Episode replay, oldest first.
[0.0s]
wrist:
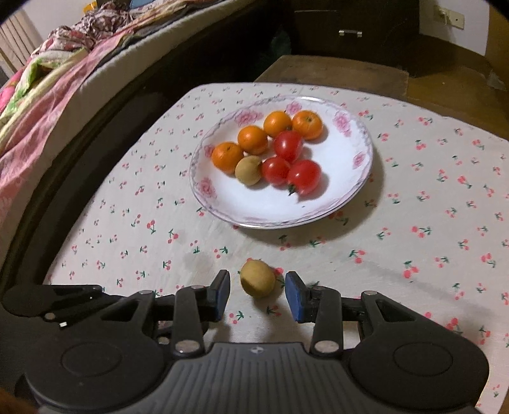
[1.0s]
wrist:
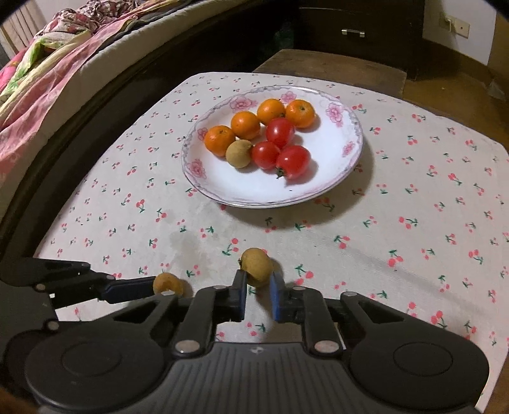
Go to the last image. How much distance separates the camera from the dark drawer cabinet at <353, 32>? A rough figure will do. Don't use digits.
sixty-six centimetres
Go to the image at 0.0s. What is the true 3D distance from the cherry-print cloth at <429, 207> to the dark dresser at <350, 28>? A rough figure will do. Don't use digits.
eighty-nine centimetres
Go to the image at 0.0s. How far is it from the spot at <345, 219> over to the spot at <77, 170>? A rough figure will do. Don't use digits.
forty-one centimetres
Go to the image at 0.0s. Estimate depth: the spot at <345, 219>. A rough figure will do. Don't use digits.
twenty centimetres
